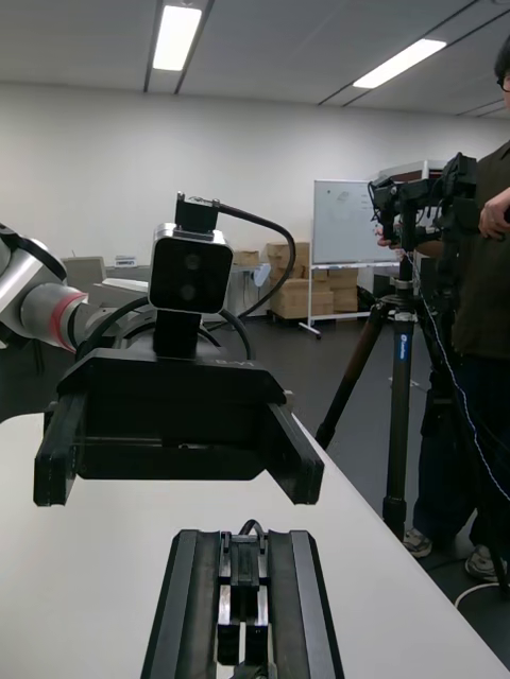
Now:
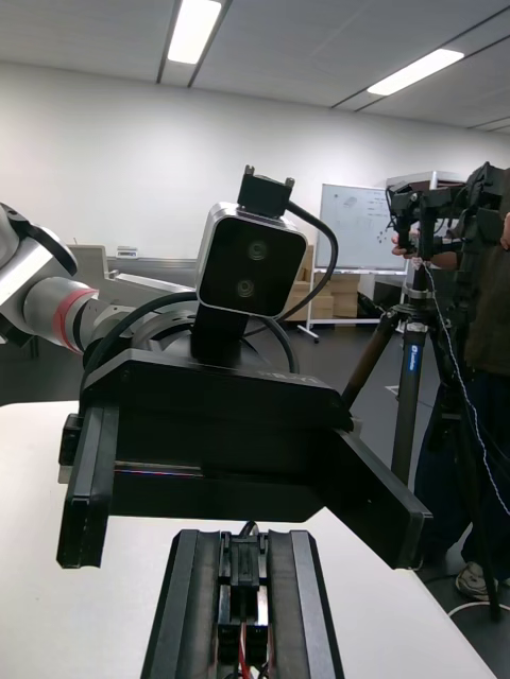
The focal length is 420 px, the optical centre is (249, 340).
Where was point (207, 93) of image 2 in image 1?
[194, 99]
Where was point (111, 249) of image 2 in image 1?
[109, 260]
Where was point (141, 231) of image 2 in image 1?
[138, 240]
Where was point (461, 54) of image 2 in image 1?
[444, 43]
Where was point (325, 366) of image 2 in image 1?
[328, 361]
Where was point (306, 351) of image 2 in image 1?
[308, 348]
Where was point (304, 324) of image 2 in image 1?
[305, 321]
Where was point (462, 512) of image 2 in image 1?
[467, 496]
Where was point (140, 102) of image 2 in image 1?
[129, 112]
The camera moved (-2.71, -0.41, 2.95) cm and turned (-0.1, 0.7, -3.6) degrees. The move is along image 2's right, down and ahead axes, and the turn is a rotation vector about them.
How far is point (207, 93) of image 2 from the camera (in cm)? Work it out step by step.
Match in image 1: (194, 99)
Lens distortion: small
With the camera's turn undone = (194, 99) rotated by (0.1, -0.7, 3.6) degrees = (204, 95)
Disparity in x = 204 - 207 = -3 px, too small to triangulate
Estimated depth ≈ 482.9 cm
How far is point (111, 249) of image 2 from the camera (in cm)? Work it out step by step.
Match in image 1: (109, 260)
Lens distortion: small
With the camera's turn undone = (109, 260) rotated by (0.1, -0.7, 3.6) degrees = (109, 250)
Disparity in x = 109 - 111 = -2 px, too small to triangulate
Estimated depth ≈ 483.5 cm
